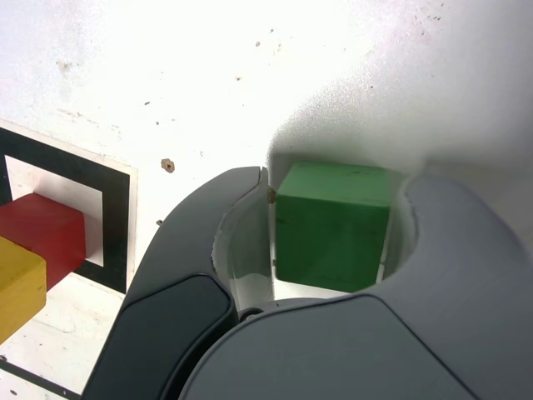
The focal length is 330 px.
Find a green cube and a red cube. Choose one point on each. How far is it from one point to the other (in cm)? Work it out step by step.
Green cube: at (333, 225), depth ~ 11.4 cm
Red cube: at (46, 230), depth ~ 18.6 cm
Difference across the image ~ 15.0 cm
Depth difference = 18.6 - 11.4 = 7.2 cm
Straight-line distance = sqrt(difference across the image**2 + depth difference**2) = sqrt(15.0**2 + 7.2**2) = 16.6 cm
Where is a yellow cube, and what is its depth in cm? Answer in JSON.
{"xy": [17, 283], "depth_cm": 15.8}
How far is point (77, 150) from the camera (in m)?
0.184
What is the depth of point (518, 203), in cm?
13.4
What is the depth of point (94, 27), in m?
0.149
